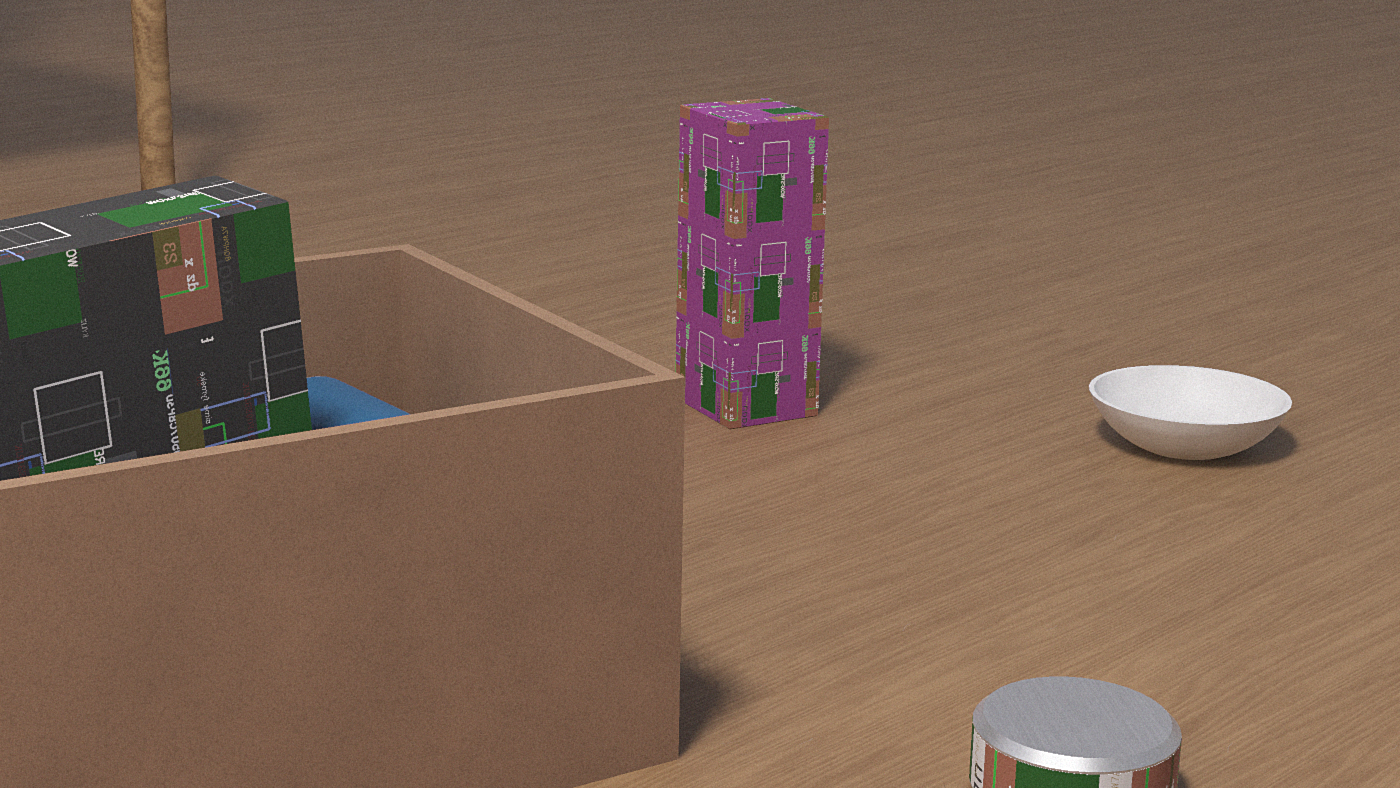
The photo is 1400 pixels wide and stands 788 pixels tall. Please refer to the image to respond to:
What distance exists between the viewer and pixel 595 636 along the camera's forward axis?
89.8cm

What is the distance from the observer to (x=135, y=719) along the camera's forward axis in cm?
79.7

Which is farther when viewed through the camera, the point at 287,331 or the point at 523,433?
the point at 287,331

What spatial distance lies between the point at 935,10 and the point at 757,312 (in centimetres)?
206.1

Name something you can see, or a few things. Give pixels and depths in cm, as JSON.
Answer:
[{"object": "box", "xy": [751, 259], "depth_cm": 134.3}, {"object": "can", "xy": [1072, 737], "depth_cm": 88.7}]

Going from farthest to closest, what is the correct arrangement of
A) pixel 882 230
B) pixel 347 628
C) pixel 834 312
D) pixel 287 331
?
1. pixel 882 230
2. pixel 834 312
3. pixel 287 331
4. pixel 347 628

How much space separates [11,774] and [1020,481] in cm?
67.3

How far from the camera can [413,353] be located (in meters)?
1.090

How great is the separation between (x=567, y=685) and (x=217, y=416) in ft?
0.602

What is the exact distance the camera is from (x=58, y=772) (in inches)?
30.94

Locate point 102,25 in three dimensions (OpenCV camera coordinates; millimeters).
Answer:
(-813, -501, 2999)

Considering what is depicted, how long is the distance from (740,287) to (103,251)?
545 millimetres

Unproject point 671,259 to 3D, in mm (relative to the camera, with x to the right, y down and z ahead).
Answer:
(-23, -109, 1789)

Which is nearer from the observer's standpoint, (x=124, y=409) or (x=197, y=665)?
(x=197, y=665)

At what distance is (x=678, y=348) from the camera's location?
1.415 meters

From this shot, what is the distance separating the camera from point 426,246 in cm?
181.6

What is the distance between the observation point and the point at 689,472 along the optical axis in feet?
4.236

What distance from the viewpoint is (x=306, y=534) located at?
32.06 inches
